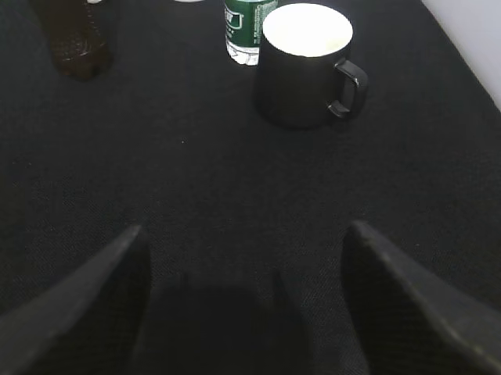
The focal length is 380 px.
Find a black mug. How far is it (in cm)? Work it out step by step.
Pixel: (307, 66)
Endpoints: (257, 66), (356, 66)
Size in pixels = 356 - 257 = 99 px
Real size ≈ 8.4 cm
Distance = focal length · real size / size in pixels = 380 · 8.4 / 99 = 32.2 cm
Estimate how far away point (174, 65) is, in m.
0.41
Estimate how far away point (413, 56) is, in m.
0.41
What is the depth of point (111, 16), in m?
0.46
